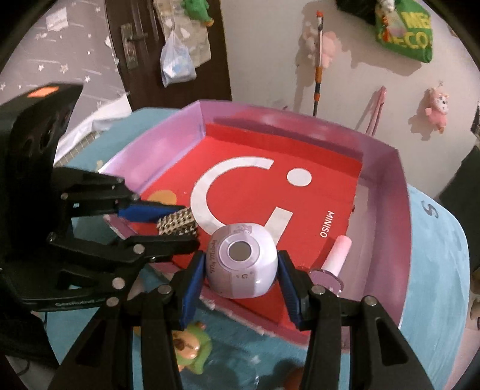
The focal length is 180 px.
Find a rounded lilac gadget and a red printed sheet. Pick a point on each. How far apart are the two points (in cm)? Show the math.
Rounded lilac gadget: at (241, 264), depth: about 10.2 cm
Red printed sheet: at (255, 144), depth: about 26.3 cm
Offset in the image plane: about 12.9 cm
Depth offset = 26.3 - 10.2 = 16.1 cm
Straight-line distance = sqrt(offset in the image plane^2 + depth offset^2) = sqrt(12.9^2 + 16.1^2) = 20.6 cm
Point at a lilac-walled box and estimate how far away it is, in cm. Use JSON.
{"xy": [387, 210], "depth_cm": 15.2}
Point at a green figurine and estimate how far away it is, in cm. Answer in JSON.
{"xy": [192, 348], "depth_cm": 9.9}
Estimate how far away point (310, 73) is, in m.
0.830
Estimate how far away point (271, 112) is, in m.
0.225
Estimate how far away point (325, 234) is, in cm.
17.3
